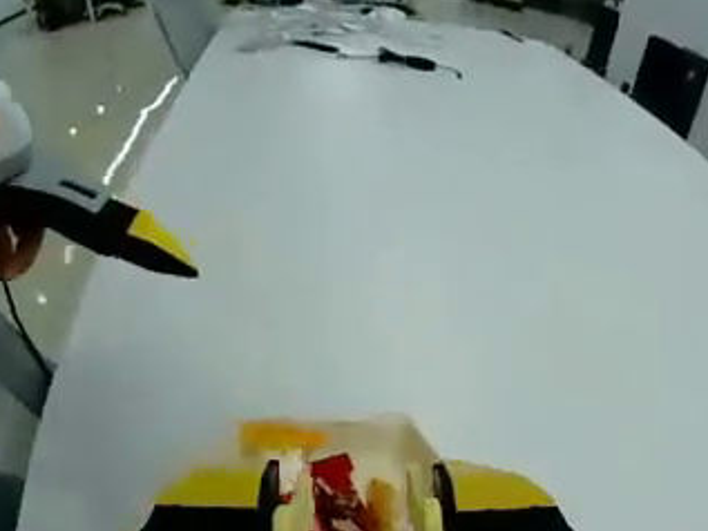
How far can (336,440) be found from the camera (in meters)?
0.31

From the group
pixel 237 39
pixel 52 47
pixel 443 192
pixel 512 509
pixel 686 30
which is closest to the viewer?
pixel 512 509

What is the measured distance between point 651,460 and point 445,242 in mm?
316

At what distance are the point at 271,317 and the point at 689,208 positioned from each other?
28.67 inches

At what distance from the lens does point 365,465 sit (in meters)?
0.31

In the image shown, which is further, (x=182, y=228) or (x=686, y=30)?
(x=686, y=30)

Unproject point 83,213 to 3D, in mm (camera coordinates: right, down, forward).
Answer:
(-154, -29, 237)

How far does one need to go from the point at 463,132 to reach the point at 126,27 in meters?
5.09

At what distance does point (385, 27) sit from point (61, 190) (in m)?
1.25

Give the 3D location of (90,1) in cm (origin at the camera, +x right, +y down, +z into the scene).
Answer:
(-303.2, -301.1, 416.9)

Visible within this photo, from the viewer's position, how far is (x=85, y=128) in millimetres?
2517

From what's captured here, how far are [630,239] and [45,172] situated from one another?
2.171ft

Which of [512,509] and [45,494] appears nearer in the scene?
[512,509]

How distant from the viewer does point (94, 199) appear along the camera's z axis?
24.4 cm

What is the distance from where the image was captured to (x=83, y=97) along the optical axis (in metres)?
2.87

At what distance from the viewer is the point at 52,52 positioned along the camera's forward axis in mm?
3697

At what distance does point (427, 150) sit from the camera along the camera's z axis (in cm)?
69.2

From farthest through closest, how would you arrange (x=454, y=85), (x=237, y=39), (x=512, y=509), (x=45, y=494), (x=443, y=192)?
(x=237, y=39) > (x=454, y=85) > (x=443, y=192) > (x=45, y=494) > (x=512, y=509)

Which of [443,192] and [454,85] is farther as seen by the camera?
[454,85]

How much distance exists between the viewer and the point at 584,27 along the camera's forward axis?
4685 mm

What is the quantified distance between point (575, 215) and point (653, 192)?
0.24 meters

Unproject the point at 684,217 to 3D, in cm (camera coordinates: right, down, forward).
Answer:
(55.5, -7.9, 65.1)

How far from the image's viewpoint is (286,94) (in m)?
0.82
